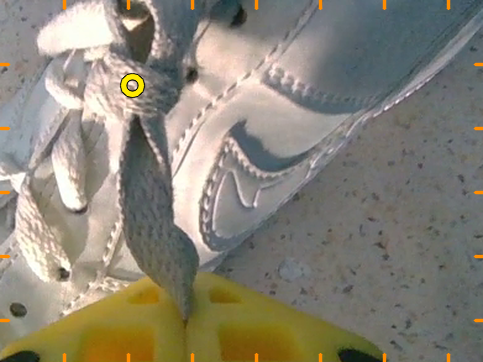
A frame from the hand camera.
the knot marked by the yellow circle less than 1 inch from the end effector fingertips no
